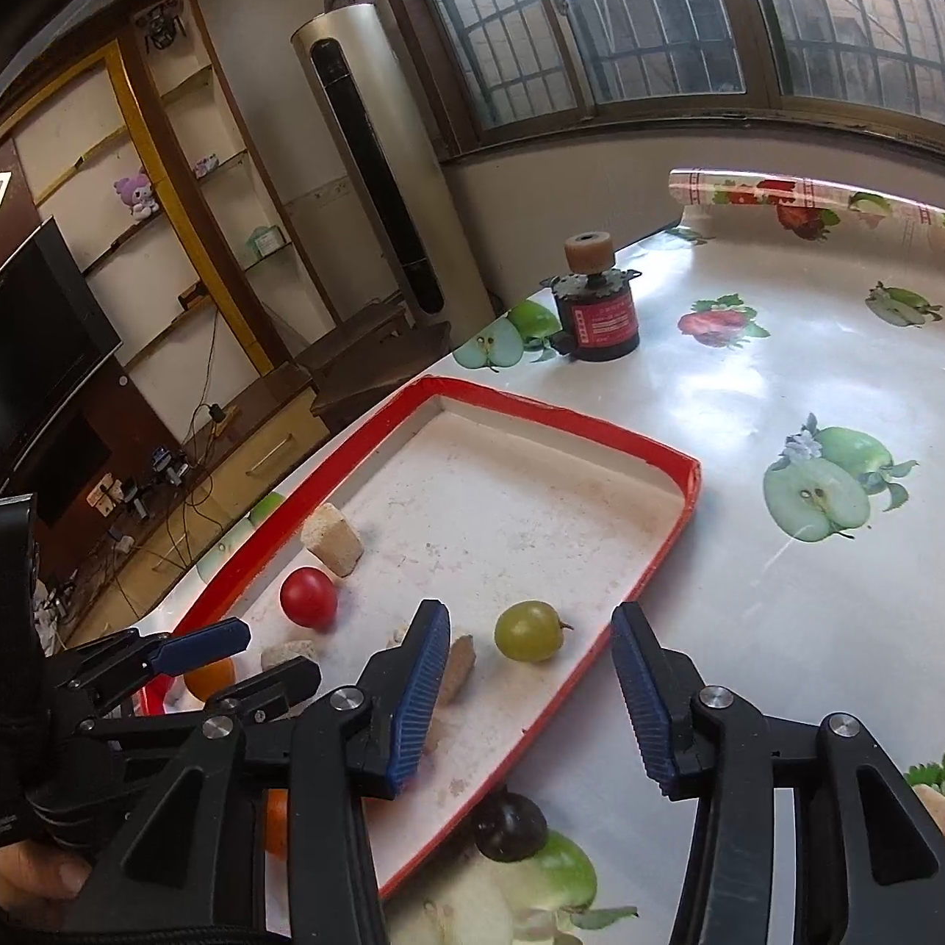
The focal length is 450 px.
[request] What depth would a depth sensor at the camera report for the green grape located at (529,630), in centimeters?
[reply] 17.2
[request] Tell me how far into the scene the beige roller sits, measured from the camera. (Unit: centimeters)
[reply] 26.6
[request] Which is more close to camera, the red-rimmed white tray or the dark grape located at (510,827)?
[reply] dark grape
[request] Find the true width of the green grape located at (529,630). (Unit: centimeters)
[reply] 2.7
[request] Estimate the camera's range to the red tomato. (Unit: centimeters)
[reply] 20.7
